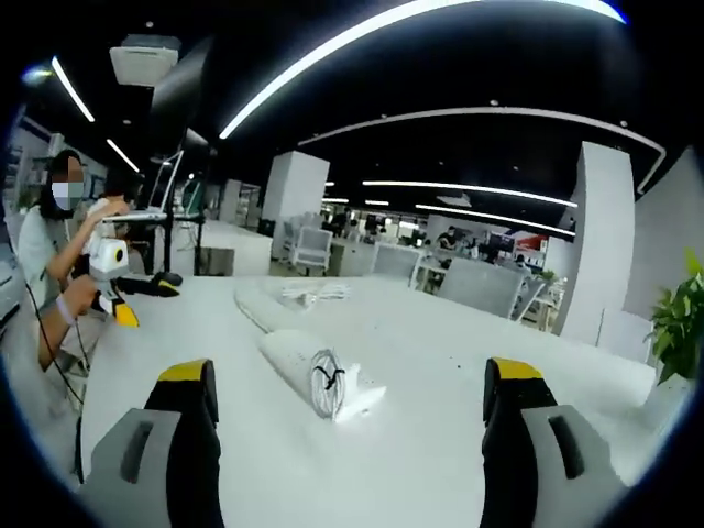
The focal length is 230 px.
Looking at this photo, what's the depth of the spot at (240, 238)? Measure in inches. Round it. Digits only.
80
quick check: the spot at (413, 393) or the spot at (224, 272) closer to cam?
spot at (413, 393)
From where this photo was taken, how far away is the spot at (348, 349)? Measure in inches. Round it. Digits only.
17
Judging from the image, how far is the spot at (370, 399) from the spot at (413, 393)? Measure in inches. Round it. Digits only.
3
